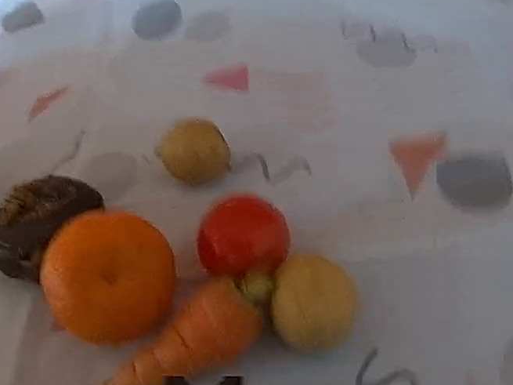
### how wide would u say the red fruit near (244, 233) is
Measure in millimeters.
~27mm

### Would you mind estimating how wide the small tan fruit near (193, 151) is (millimeters)?
~24mm

### how far apart the small tan fruit near (193, 151) and the carrot near (218, 321)
Measure in millimeters.
~71mm

### Tell me the distance from the viewpoint to the red fruit near (244, 233). Measure in millimeters.
~137mm

